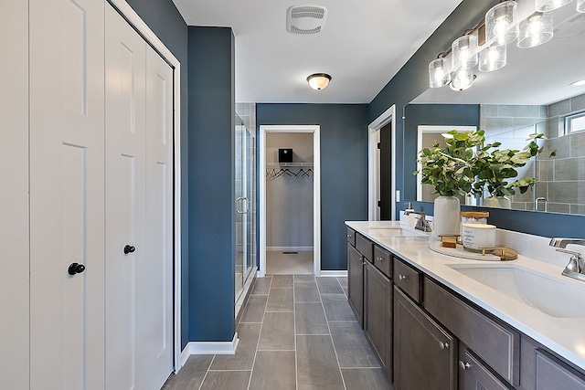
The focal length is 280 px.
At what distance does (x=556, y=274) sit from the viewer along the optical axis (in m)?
1.08

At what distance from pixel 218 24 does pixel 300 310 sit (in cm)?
263

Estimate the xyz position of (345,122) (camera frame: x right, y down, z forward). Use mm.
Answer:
(755, -1020, 3984)

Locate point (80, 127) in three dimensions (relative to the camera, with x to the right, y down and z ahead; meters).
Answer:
(-0.76, -0.24, 1.02)

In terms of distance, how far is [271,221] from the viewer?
568cm

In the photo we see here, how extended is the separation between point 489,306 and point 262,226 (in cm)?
330

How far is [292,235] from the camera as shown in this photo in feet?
18.7

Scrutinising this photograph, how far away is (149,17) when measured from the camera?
1534mm

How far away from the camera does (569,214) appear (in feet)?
3.89

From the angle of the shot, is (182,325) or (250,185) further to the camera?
(250,185)

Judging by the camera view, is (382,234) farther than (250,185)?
No

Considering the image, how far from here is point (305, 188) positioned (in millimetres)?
5668

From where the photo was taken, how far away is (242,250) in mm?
3289

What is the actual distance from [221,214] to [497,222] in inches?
69.7

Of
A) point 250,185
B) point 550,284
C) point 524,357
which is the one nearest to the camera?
point 524,357

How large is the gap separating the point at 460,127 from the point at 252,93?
8.12ft

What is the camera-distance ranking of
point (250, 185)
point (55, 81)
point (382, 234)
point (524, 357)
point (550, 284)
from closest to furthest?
point (524, 357) → point (55, 81) → point (550, 284) → point (382, 234) → point (250, 185)

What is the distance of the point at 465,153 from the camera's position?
1630mm

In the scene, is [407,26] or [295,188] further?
[295,188]

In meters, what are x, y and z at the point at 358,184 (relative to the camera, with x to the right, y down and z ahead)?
(0.94, -0.14, 4.01)

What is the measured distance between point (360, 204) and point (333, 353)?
227 cm

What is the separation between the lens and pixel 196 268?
6.91 ft

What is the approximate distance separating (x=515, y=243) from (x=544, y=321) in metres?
0.89
